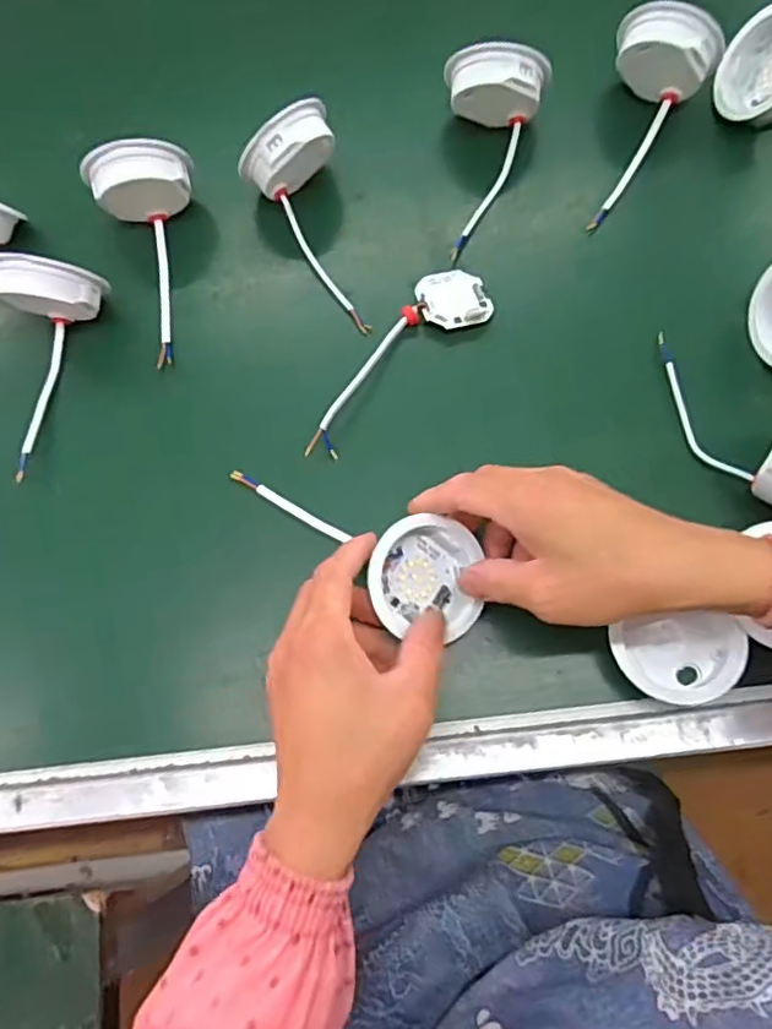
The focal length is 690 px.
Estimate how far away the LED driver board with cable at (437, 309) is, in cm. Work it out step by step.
Edge pixels: (305, 449), (484, 285)
Physical size ≈ 16.1 cm
Size in pixels = √((484 − 305)² + (449 − 285)²) = 243 px
Distance from the camera = focal length × physical size ÷ size in pixels = 690 × 16.1 ÷ 243 = 45.7 cm
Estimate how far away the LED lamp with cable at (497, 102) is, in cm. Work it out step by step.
Edge pixels: (448, 58), (456, 263)
Physical size ≈ 14.0 cm
Size in pixels = √((456 − 448)² + (263 − 58)²) = 205 px
Distance from the camera = focal length × physical size ÷ size in pixels = 690 × 14.0 ÷ 205 = 47.1 cm
